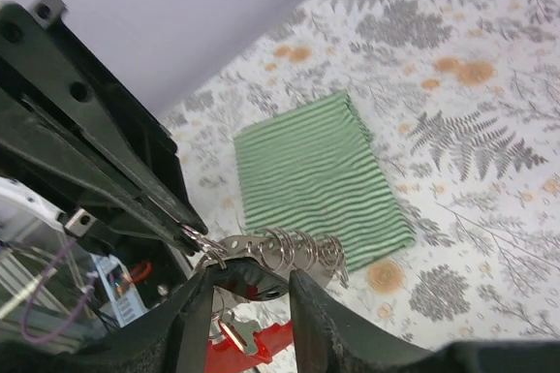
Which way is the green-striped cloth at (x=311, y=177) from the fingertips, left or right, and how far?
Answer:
0.079 metres to the right
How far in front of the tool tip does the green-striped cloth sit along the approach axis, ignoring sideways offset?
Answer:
0.307 metres
